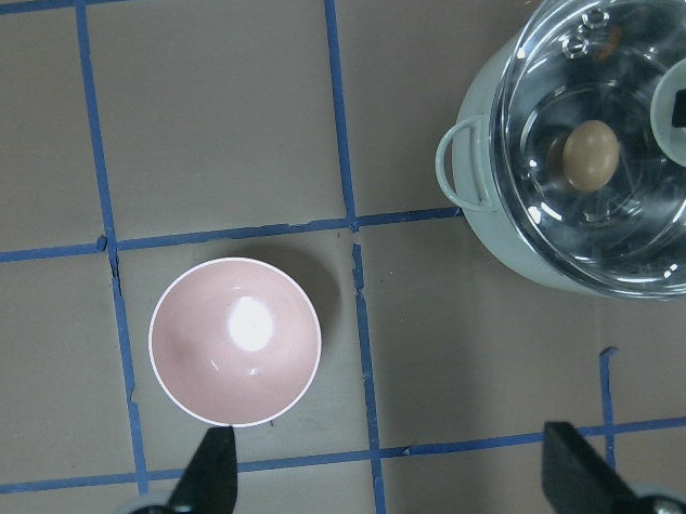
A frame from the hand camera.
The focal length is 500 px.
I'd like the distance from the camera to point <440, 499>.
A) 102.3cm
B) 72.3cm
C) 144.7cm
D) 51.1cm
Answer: D
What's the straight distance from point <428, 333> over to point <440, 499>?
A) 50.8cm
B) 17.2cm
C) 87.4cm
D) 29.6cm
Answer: B
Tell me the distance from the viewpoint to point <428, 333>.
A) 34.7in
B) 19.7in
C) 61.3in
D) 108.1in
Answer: B
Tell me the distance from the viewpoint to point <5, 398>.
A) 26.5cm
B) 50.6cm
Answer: B
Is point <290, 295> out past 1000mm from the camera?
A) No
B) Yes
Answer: A
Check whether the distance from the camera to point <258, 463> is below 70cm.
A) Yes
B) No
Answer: A
